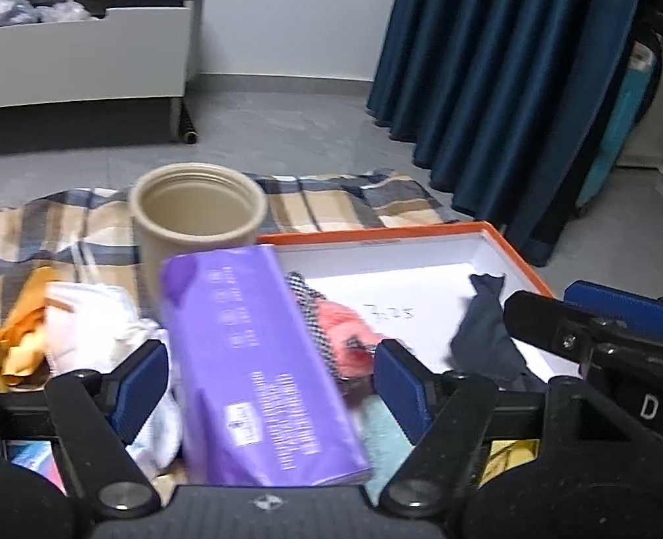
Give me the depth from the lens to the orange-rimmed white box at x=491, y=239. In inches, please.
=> 18.1 inches
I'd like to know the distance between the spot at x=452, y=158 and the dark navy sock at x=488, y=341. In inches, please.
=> 44.1 inches
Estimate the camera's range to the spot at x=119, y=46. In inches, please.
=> 39.4 inches
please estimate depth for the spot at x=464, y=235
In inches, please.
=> 18.3 inches
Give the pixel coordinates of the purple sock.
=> not in frame
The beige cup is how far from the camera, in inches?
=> 13.8 inches
